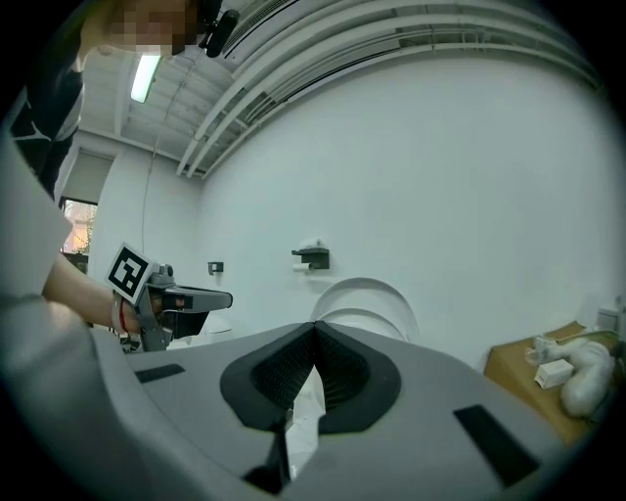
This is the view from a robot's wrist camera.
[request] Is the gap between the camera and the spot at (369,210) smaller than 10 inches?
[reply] No.
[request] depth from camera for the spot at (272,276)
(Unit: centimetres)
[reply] 92.4 centimetres.
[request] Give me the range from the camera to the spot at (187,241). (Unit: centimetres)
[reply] 183.0 centimetres.
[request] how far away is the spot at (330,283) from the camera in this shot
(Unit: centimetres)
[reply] 70.9 centimetres.
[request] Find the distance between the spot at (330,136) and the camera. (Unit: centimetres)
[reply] 80.0 centimetres.
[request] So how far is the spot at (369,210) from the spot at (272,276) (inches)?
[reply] 27.0 inches.
